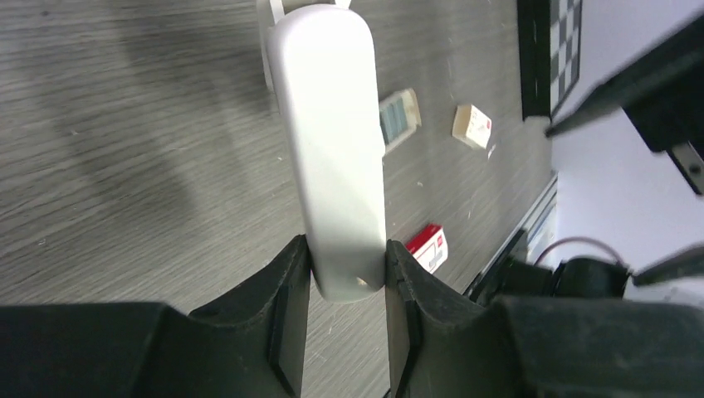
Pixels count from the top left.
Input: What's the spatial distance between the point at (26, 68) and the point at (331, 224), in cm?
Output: approx 11.7 cm
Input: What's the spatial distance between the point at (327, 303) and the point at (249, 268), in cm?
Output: approx 7.6 cm
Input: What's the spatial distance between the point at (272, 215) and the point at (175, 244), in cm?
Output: approx 5.6 cm
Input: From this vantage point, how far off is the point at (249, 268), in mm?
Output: 202 mm or so.
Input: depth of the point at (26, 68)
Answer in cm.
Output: Its depth is about 12.1 cm.
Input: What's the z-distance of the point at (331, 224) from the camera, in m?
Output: 0.117 m, roughly.
